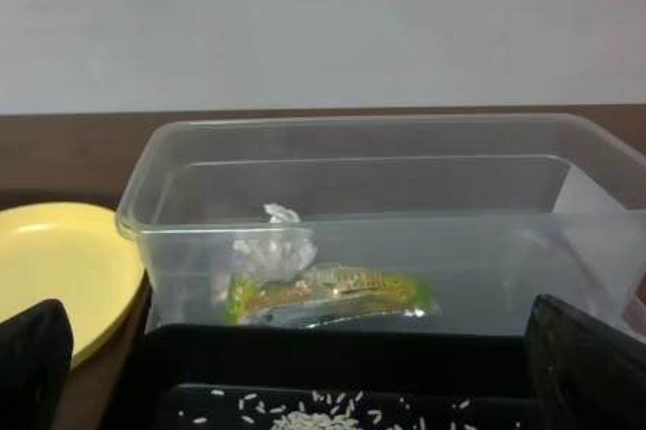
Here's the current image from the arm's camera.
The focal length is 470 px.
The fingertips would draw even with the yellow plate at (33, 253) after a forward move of 23.3 cm.
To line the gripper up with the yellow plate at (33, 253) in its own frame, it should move 20.5 cm left and 14.1 cm down.
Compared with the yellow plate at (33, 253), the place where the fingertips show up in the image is lower.
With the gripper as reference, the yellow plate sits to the left.
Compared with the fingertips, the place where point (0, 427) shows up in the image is lower.
